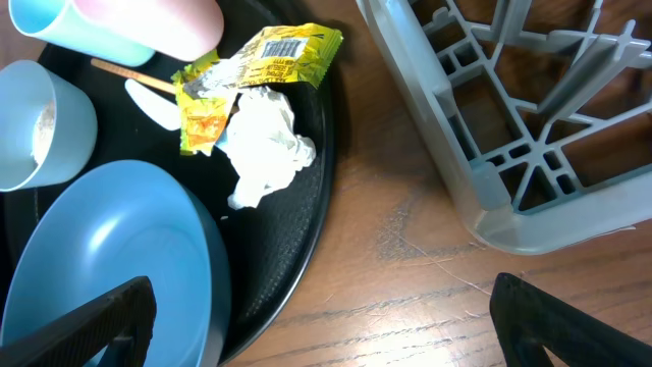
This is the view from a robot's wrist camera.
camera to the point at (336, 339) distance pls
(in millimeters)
I'd say 218 mm.
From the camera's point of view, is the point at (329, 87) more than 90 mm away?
Yes.
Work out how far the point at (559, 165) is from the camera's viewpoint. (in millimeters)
That's 169 mm.
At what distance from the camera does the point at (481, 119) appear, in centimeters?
Somewhere near 19.8 cm.
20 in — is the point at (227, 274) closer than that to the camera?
Yes.
